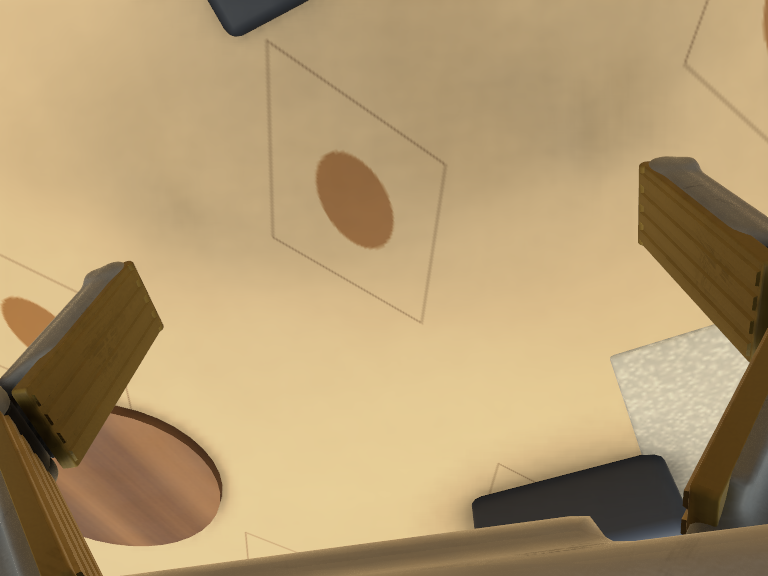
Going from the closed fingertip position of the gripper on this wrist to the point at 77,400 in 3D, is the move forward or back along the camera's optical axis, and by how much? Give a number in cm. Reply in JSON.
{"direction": "back", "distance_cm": 3.3}

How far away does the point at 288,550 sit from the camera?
1.122 ft

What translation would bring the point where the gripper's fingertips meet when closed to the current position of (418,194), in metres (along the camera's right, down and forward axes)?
(0.013, -0.022, 0.038)

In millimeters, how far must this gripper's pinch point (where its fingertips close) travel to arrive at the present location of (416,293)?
66

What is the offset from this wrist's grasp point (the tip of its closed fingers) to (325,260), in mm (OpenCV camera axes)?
(-22, 1, 55)

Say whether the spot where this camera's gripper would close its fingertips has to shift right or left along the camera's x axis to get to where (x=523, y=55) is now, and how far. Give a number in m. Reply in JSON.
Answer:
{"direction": "right", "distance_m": 0.044}

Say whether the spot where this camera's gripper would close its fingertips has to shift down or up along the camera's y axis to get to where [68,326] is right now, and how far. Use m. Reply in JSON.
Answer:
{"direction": "down", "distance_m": 0.021}

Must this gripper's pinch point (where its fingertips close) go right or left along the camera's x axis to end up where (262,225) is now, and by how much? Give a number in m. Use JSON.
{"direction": "left", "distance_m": 0.045}

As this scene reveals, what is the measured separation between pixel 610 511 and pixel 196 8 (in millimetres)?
265

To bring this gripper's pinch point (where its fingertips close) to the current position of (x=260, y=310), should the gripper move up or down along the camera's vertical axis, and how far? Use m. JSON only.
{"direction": "down", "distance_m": 0.020}

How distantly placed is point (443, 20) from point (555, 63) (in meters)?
0.038

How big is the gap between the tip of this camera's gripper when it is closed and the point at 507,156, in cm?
6.2

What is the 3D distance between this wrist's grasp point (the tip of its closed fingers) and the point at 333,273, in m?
0.062

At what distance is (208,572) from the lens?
62 millimetres

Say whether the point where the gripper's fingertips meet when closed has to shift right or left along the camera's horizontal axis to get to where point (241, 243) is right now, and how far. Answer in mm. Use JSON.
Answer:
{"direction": "left", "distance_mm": 54}

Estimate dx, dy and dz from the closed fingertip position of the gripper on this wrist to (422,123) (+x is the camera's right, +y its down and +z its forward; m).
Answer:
(0.013, -0.043, 0.024)

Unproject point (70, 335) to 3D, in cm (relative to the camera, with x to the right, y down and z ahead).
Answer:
(-7.5, 1.1, 14.1)

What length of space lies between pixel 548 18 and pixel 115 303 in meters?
0.150

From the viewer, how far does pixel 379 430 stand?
0.925 ft

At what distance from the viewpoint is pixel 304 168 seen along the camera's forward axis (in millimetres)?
206
